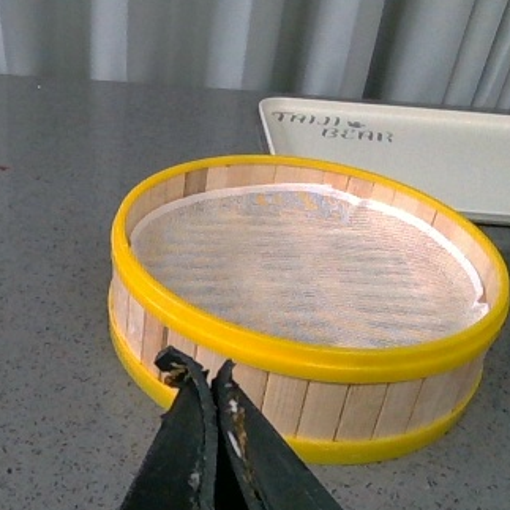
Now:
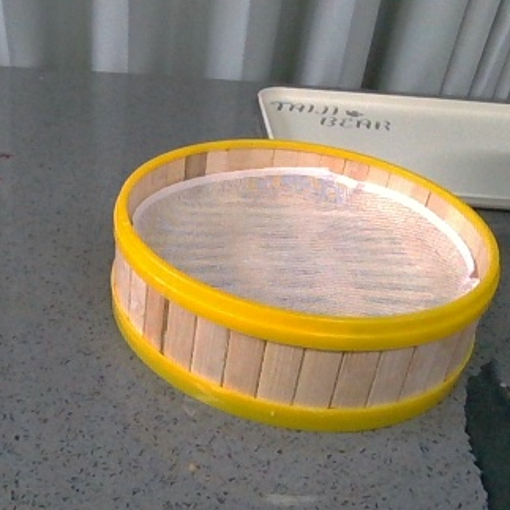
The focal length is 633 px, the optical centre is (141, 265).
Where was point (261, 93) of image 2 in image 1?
[262, 103]
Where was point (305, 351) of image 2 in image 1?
[309, 383]
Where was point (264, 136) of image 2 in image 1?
[265, 150]
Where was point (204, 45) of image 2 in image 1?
[204, 53]
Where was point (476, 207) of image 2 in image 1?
[482, 224]
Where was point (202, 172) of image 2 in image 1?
[203, 189]
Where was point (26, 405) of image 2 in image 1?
[19, 435]
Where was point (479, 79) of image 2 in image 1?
[482, 90]
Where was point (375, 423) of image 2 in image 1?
[380, 456]
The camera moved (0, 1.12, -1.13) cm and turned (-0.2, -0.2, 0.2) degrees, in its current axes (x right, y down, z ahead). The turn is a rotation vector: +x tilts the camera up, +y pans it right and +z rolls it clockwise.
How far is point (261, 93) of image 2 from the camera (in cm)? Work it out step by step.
Same point in image 1: (262, 103)
Lens distortion: small
Without the rotation = (262, 103) rotated by (0.2, 0.2, -0.2) degrees = (264, 100)
Parallax in y = 100 − 93 = 7 px, too small to triangulate
Depth ≈ 75.2 cm
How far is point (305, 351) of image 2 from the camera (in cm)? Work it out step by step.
Same point in image 1: (309, 383)
Lens distortion: small
Without the rotation = (309, 383) rotated by (0.2, 0.2, -0.2) degrees = (312, 380)
Parallax in y = 380 − 351 = 29 px
Pixels from centre = 380 − 265 = 115 px
Depth = (focal length × move down − pixels from centre × move ahead) / parallax = (633 × 1.12 − 115 × (-1.13)) / 29 = (708.96 − (-129.95)) / 29 = 838.91 / 29 = 28.9 cm
